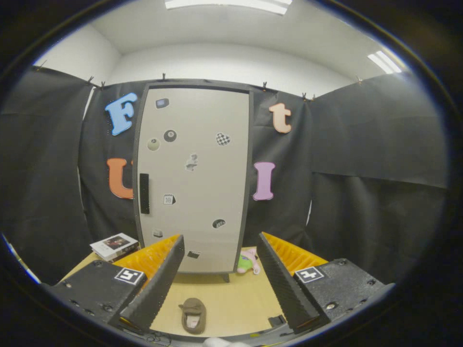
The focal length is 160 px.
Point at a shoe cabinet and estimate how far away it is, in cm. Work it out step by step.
Position in the image: (197, 178)
Opposite edges: (131, 172), (250, 181)
Size in the image = √((250 − 131)² + (181 − 172)²) = 119 px
Actual size ≈ 40.1 cm
Depth = focal length × actual size ÷ size in the image = 160 × 40.1 ÷ 119 = 53.9 cm
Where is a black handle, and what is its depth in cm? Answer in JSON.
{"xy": [143, 193], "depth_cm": 47.5}
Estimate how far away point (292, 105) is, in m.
1.12
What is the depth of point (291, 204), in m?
1.16
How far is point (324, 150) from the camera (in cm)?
103.1
